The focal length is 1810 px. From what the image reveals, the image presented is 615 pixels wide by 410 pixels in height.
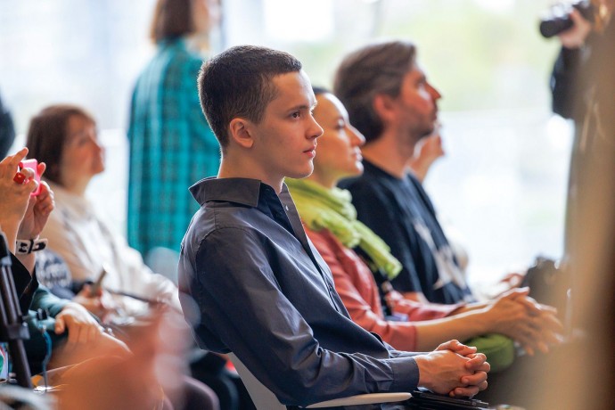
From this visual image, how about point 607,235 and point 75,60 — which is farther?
point 75,60

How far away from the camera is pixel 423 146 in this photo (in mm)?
6501

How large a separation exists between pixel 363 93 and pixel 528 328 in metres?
1.46

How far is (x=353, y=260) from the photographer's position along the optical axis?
4425 mm

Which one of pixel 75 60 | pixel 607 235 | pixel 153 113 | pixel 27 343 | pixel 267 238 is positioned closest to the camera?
pixel 267 238

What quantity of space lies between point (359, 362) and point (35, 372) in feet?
2.93

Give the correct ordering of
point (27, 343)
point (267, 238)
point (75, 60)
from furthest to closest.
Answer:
point (75, 60) > point (27, 343) > point (267, 238)

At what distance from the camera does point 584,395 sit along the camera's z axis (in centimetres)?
486

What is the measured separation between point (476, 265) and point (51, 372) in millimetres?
6244

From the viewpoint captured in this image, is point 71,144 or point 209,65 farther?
point 71,144

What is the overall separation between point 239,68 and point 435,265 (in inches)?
82.9

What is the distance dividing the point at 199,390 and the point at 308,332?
1.29 m

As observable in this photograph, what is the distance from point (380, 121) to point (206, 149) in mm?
1424

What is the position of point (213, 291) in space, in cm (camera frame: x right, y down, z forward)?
(-16, 15, 310)

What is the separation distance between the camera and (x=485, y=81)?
33.3ft

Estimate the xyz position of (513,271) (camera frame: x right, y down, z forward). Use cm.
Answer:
(67, 21, 583)

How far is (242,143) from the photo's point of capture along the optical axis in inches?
132

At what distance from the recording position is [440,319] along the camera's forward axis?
14.2ft

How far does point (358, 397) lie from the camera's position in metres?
3.11

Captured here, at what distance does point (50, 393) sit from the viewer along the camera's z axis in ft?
10.5

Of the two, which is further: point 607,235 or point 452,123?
point 452,123

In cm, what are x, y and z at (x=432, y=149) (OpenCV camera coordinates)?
(45, -20, 653)

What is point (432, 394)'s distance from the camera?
3.35 metres
